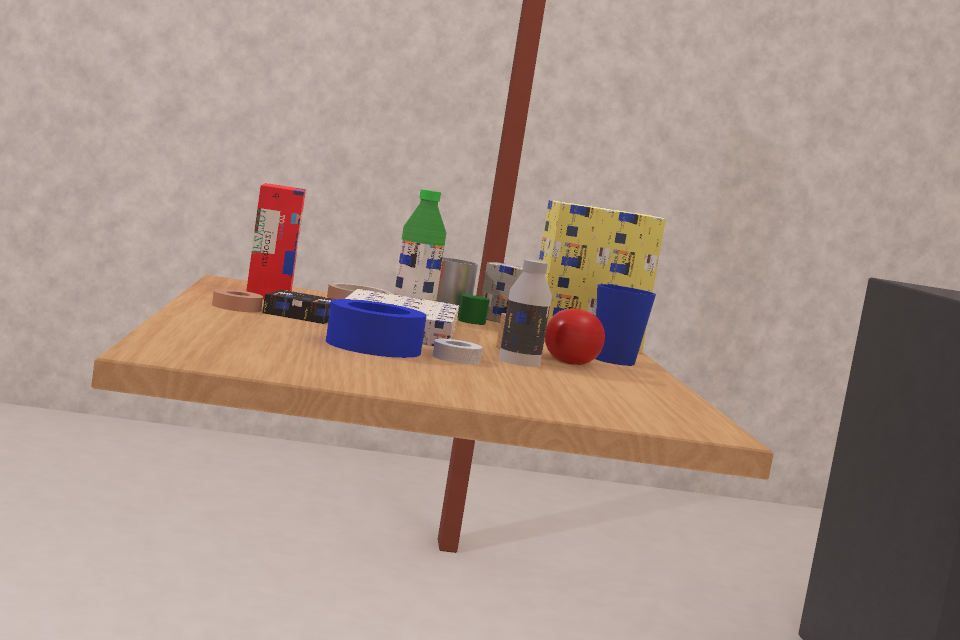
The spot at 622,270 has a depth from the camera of 1.79 metres.
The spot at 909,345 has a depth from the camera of 2.79 metres.
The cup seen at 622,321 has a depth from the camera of 1.66 metres.
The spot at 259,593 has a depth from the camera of 2.88 metres.
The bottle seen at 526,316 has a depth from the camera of 1.52 metres.
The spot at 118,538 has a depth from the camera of 3.09 metres.
